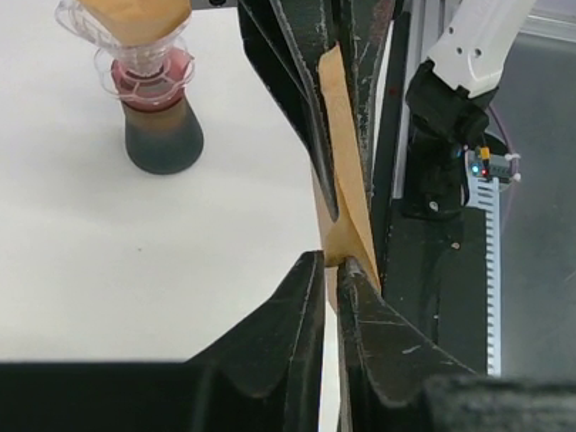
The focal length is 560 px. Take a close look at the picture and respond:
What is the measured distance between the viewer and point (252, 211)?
0.639m

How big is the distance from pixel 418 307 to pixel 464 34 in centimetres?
28.1

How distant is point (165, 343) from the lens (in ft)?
1.842

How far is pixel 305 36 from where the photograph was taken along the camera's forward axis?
14.5 centimetres

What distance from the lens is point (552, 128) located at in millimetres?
720

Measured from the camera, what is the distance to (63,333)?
1.843 ft

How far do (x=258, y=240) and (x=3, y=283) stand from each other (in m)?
0.262

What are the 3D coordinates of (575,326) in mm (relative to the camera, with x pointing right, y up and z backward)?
(311, -120, -584)

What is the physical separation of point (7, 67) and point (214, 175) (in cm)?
31.5

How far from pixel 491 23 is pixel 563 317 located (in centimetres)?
32.6

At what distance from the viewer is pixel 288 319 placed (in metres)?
0.098

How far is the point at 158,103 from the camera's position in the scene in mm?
568

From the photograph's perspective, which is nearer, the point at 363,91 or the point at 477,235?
the point at 363,91

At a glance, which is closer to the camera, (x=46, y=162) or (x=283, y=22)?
(x=283, y=22)

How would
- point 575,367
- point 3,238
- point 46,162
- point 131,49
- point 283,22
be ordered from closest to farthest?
point 283,22 → point 131,49 → point 575,367 → point 3,238 → point 46,162

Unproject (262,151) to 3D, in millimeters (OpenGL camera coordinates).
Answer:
(-31, 79, -681)

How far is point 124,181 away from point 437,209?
363 mm

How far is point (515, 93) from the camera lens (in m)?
0.748

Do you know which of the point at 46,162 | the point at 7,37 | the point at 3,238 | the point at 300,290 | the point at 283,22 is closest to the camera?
the point at 300,290

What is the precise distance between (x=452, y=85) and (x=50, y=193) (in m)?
0.453

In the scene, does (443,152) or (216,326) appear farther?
(443,152)

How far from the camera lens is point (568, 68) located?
777 mm

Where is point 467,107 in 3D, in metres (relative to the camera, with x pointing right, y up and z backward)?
(0.181, 0.110, -0.546)
